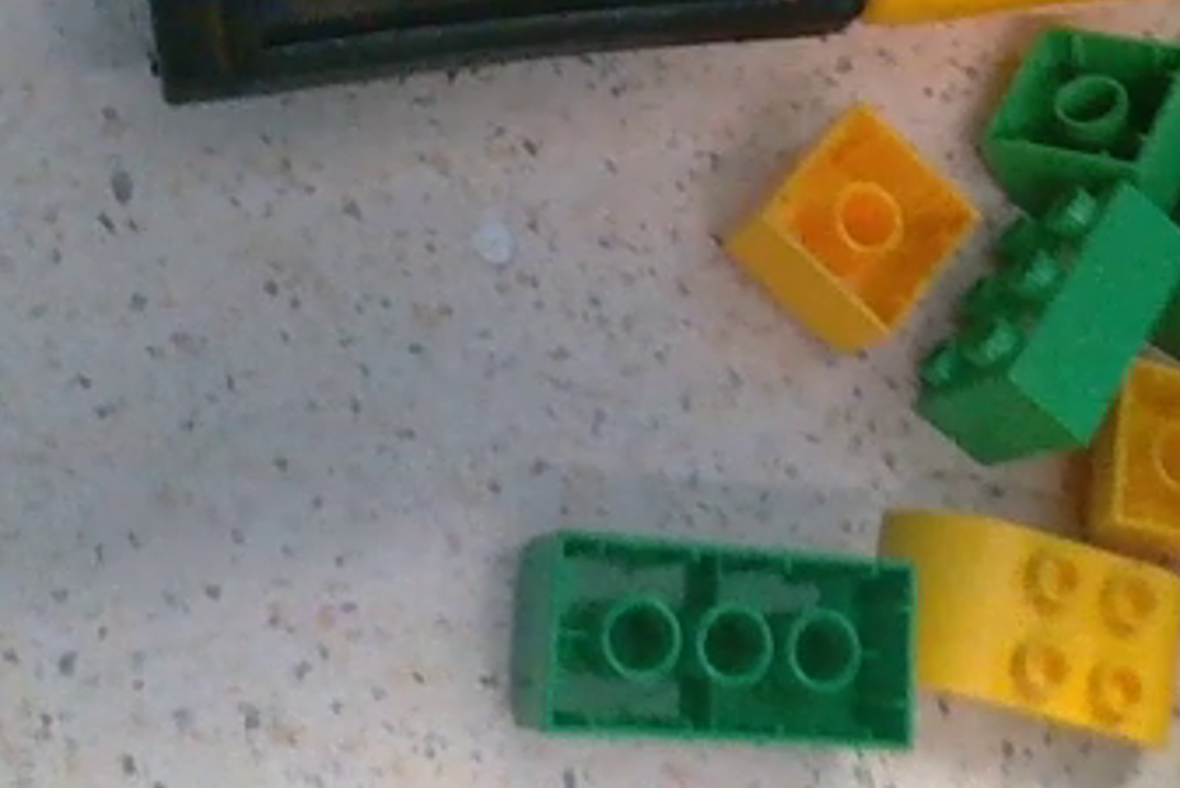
Which one, the small orange-yellow lego @ (852, 222) or the yellow lego @ (1038, 621), is not the leftmost of the two?
the yellow lego
With pixel columns counted from the left edge, is the small orange-yellow lego @ (852, 222)'s column minus the centre column positive or negative?
positive
When handing tools across in bottom-to-top image order, which of the small orange-yellow lego @ (852, 222) or the yellow lego @ (1038, 621) passes over last?
the small orange-yellow lego
